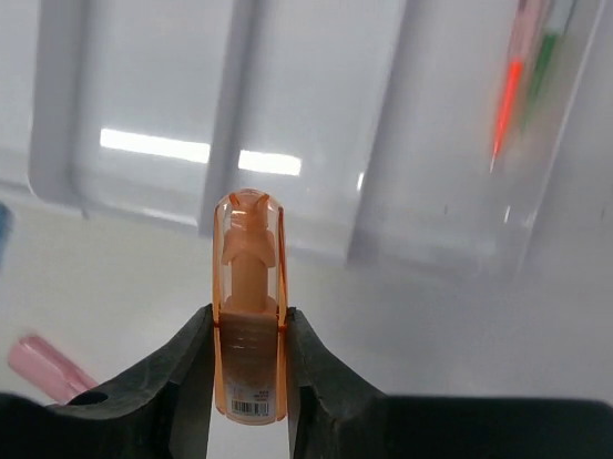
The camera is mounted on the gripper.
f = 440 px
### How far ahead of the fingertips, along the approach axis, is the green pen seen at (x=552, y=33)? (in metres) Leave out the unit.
0.139

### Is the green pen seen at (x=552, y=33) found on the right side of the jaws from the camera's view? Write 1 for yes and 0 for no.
1

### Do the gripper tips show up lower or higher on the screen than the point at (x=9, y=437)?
higher

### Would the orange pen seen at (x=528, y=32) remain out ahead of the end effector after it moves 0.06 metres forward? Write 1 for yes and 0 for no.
1

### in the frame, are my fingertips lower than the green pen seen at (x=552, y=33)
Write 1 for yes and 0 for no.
1

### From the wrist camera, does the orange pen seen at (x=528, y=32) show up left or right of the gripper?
right

